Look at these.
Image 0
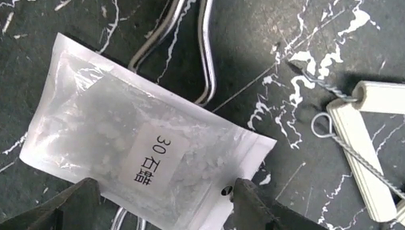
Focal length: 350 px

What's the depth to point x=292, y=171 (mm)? 149
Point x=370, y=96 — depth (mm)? 124
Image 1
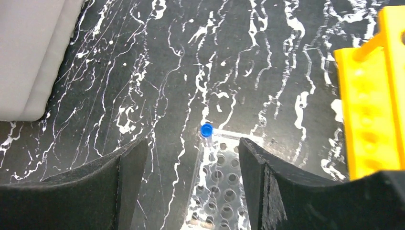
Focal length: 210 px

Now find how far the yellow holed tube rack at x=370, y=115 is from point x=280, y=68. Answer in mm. 125
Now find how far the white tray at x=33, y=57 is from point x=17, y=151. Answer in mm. 152
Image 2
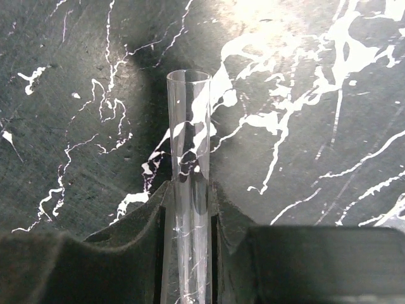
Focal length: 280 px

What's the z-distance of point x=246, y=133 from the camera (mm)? 147
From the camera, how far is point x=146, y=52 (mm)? 123
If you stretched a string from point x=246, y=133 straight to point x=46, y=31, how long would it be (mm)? 103
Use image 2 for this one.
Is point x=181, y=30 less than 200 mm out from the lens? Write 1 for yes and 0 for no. 1
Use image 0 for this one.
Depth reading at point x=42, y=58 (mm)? 139
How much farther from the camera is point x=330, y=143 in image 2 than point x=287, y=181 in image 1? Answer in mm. 86
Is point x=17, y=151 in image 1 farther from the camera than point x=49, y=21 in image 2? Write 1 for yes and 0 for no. 1
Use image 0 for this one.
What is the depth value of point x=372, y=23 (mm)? 132
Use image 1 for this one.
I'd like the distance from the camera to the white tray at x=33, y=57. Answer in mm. 281
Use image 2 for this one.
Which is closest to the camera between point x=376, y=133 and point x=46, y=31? point x=46, y=31
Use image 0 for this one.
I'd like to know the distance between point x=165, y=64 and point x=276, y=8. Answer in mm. 46
